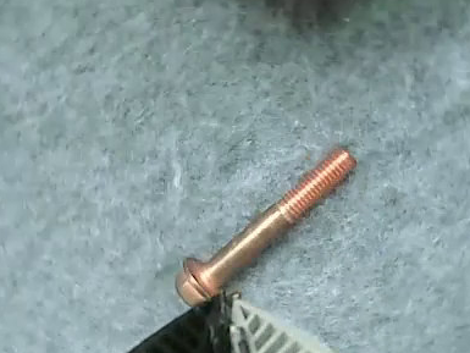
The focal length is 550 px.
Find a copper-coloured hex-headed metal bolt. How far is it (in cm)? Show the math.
Pixel: (200, 280)
Edge pixels: (181, 295), (343, 149)
Apparent span = sqrt((343 - 181)^2 + (295 - 149)^2) = 218 px
Physical span: about 7.8 cm
Distance = focal length * physical span / apparent span = 550 * 7.8 / 218 = 19.7 cm
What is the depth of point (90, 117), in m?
0.187
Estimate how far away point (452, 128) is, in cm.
18.1
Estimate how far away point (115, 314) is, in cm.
20.8
